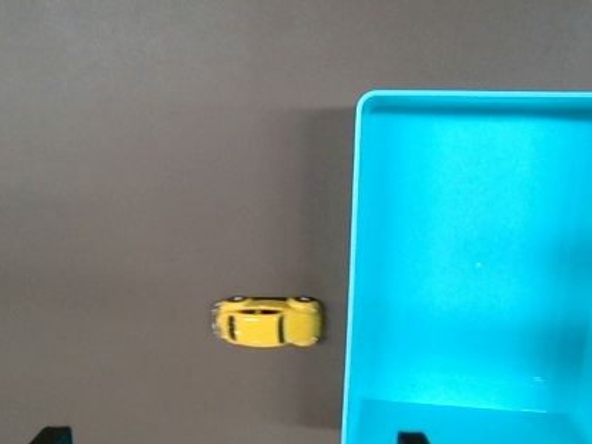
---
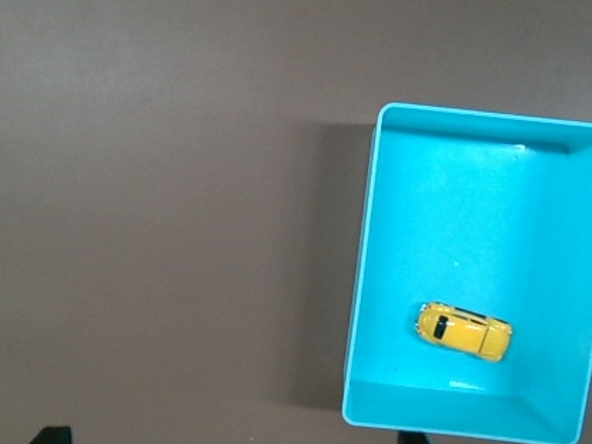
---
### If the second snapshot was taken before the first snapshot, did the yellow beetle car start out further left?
No

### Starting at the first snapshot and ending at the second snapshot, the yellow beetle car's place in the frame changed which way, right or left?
Right

